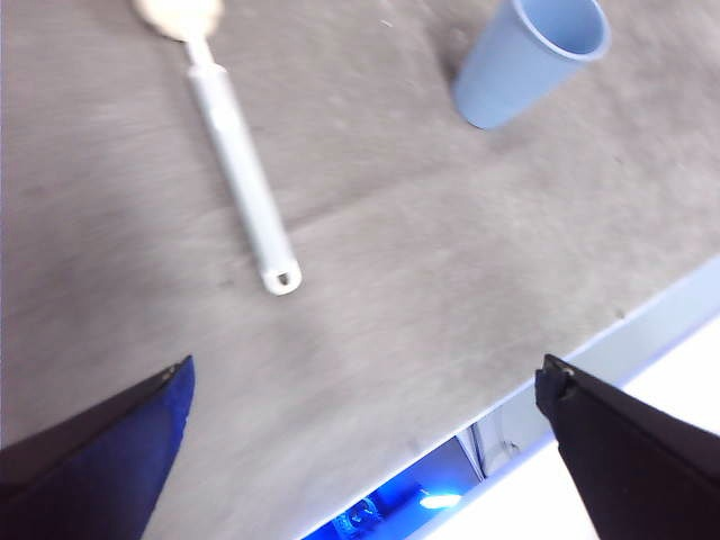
Q1. Which lateral direction in the image, right or left, should the cup at (536, 42) be shifted to align with the gripper?
A1. left

Q2. I need the image direction: is the cup at (536, 42) up or down from the brush handle at (281, 275) in this shot?
A2. up

Q3. Right or left — which way should the gripper go to line up with the brush handle at (281, 275)?
A3. left

